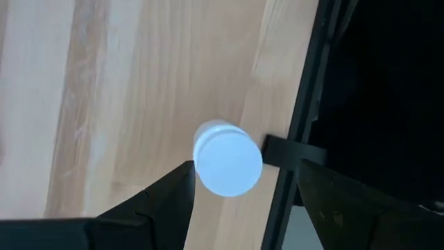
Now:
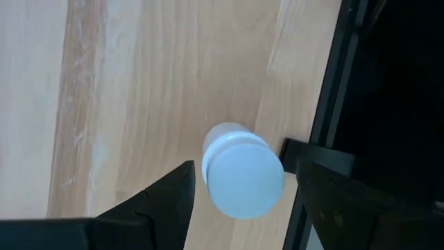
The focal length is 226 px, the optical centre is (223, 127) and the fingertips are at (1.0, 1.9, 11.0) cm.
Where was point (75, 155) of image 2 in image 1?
[76, 148]
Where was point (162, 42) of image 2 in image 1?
[158, 48]
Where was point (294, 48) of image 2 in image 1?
[275, 54]
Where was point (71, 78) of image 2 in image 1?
[74, 77]
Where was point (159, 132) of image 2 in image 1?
[154, 128]
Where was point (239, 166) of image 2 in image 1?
[224, 152]
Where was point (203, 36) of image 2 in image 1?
[195, 44]
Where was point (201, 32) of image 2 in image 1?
[193, 40]
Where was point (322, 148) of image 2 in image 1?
[298, 144]
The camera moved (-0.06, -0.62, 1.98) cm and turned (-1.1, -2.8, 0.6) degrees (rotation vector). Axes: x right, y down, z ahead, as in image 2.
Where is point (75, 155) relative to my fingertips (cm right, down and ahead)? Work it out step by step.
In image 1: (76, 148)
Lens distortion: small, but the shift is too small to rely on once the turn is undone
Estimated depth ~ 15.7 cm
Right of the camera = (x - centre x) * depth / focal length = (75 - 223) * 15.7 / 226 = -10.3 cm
Down from the camera = (y - centre y) * depth / focal length = (155 - 127) * 15.7 / 226 = 1.9 cm
From the fingertips = (right, down, depth) - fingertips = (-10.3, 1.9, 15.7) - (1.0, 1.9, 11.0) = (-11.3, 0.0, 4.7) cm
Would the fingertips close on that exact spot? no
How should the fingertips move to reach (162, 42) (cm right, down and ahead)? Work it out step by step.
In image 1: (158, 48)
Lens distortion: small
With the camera's turn undone = (158, 48) rotated by (1.1, 2.8, -0.6) degrees = (169, 45)
Disparity in x = 169 - 162 = 7 px, too small to triangulate
Estimated depth ~ 15.2 cm
Right of the camera = (x - centre x) * depth / focal length = (162 - 223) * 15.2 / 226 = -4.1 cm
Down from the camera = (y - centre y) * depth / focal length = (42 - 127) * 15.2 / 226 = -5.7 cm
From the fingertips = (right, down, depth) - fingertips = (-4.1, -5.7, 15.2) - (1.0, 1.9, 11.0) = (-5.1, -7.6, 4.2) cm
Would the fingertips close on that exact spot? no
